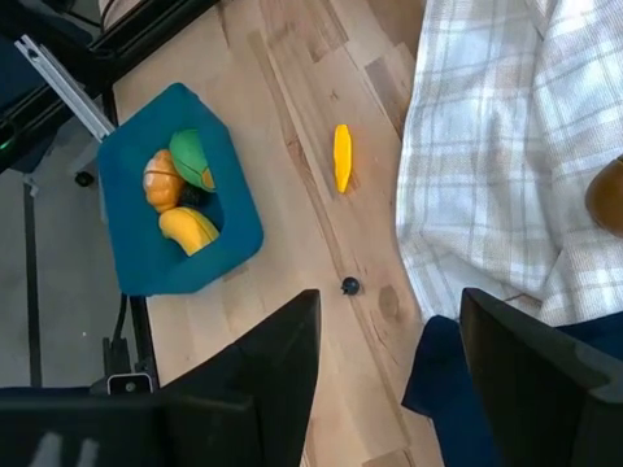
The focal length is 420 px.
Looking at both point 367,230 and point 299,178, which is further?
point 299,178

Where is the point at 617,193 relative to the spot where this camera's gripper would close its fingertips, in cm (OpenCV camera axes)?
(15.7, -4.2, 12.0)

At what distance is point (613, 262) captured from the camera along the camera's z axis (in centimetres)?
24.4

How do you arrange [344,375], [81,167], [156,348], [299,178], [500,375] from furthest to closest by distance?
[81,167], [156,348], [299,178], [344,375], [500,375]

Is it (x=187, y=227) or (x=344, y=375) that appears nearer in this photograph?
(x=344, y=375)

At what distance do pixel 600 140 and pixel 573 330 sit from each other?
13.4 centimetres

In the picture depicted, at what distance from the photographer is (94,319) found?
1.795 meters

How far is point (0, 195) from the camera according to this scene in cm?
242.3

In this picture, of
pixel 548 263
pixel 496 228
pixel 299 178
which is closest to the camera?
pixel 548 263

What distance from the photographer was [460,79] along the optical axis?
13.60 inches

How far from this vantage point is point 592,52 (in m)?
0.279

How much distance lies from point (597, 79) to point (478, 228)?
13.4 cm

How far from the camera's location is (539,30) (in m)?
0.312

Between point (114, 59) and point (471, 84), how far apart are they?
1.589 ft

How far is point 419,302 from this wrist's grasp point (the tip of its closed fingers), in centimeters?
22.4

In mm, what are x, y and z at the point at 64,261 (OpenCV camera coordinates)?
(-1098, 125, 1994)

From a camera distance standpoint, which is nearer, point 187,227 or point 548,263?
point 548,263

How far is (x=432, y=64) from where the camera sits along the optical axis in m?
0.367

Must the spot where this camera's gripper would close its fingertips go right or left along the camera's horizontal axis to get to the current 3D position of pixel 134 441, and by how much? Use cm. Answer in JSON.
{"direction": "left", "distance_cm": 3.7}

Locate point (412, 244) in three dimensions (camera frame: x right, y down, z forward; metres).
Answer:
(0.082, 0.009, 0.334)

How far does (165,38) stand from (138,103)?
0.093 metres

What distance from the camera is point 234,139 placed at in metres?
0.469

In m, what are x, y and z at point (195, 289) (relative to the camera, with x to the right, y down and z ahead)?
(-0.112, 0.056, 0.427)

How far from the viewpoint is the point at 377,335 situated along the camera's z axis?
334 millimetres

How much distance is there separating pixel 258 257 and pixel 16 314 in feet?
7.010

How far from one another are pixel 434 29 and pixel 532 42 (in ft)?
0.281

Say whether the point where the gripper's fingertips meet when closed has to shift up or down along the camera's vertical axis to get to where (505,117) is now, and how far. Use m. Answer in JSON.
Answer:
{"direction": "up", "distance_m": 0.110}
